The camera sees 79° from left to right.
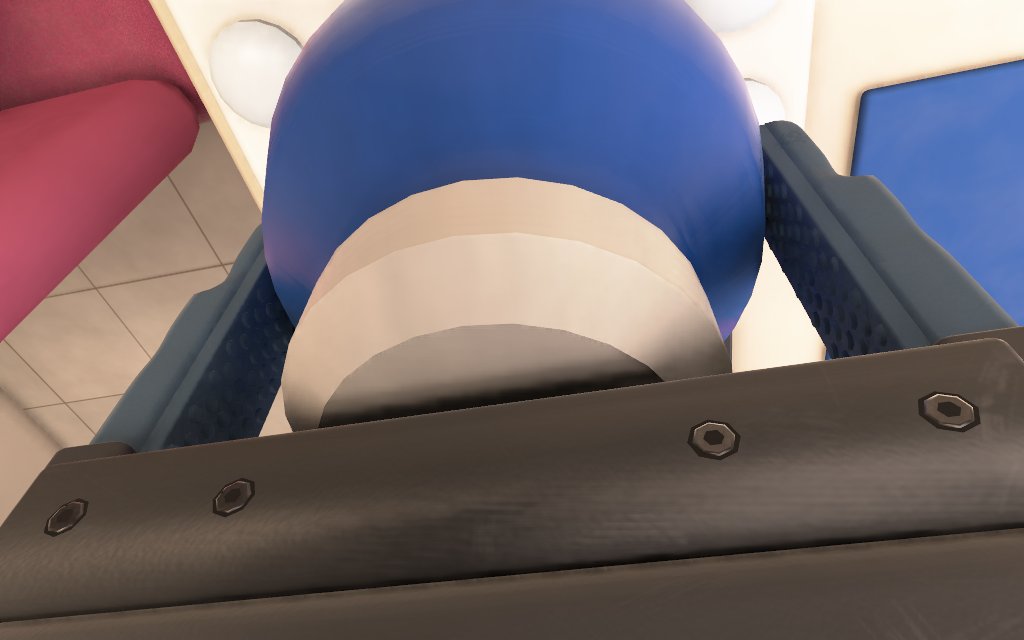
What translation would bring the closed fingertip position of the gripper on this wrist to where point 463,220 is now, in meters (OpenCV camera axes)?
(-0.007, 0.015, -0.076)

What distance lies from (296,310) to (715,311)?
0.082m

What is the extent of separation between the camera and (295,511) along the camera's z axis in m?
0.063

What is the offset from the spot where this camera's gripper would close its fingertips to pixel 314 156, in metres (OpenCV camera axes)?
(-0.034, 0.000, -0.049)

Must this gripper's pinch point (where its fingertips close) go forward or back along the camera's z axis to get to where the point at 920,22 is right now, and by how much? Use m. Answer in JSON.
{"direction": "forward", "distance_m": 0.154}

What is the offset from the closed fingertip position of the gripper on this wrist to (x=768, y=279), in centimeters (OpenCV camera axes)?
(16.5, 0.1, 25.2)

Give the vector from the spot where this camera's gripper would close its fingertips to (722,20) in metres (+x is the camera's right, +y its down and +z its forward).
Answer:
(0.093, -0.108, 0.128)

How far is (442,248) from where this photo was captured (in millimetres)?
72

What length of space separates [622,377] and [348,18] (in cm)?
7.8

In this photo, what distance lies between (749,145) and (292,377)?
0.083 m

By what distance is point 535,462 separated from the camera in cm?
6.2

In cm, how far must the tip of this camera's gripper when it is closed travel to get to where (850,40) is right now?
25.8

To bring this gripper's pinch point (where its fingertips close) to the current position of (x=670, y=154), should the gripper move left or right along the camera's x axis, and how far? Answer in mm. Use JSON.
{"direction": "right", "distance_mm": 23}

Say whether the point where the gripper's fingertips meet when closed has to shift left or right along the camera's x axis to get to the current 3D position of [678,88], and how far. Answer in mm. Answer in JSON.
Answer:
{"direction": "right", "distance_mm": 24}

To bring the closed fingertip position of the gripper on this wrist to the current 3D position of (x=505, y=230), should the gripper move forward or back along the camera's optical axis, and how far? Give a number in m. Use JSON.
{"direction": "back", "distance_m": 0.078}

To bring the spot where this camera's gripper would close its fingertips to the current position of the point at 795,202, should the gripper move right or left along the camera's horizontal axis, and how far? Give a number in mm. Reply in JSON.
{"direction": "right", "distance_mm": 50}

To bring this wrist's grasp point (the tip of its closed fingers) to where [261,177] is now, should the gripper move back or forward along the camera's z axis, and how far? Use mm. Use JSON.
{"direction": "forward", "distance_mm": 193}

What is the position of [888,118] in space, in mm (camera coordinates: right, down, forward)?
(198, -106, 326)

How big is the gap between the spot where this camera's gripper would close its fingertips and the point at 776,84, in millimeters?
222

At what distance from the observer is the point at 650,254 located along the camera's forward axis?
0.078m
